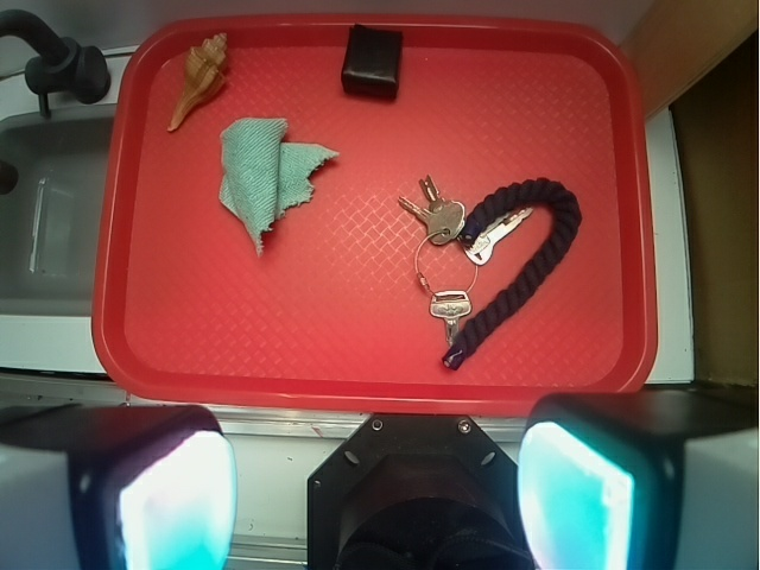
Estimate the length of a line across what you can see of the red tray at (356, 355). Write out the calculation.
True size ≈ 41.6 cm
Edge pixels: (104, 204), (650, 222)
Apparent size = √((650 - 104)² + (222 - 204)²) = 546 px
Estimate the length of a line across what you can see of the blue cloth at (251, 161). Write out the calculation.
True size ≈ 7.6 cm
Edge pixels: (222, 134), (299, 204)
Apparent size = √((299 - 222)² + (204 - 134)²) = 104 px
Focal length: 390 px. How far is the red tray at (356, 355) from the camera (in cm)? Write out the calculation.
Depth = focal length · true size / apparent size = 390 · 41.6 / 546 = 29.7 cm
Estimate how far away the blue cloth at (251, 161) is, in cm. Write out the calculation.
Depth = focal length · true size / apparent size = 390 · 7.6 / 104 = 28.5 cm
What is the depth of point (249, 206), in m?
0.274
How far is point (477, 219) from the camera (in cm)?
29.0
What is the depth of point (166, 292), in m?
0.300
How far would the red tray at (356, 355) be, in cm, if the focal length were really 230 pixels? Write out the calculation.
Depth = focal length · true size / apparent size = 230 · 41.6 / 546 = 17.5 cm
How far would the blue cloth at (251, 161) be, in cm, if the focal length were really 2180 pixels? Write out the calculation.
Depth = focal length · true size / apparent size = 2180 · 7.6 / 104 = 159.3 cm
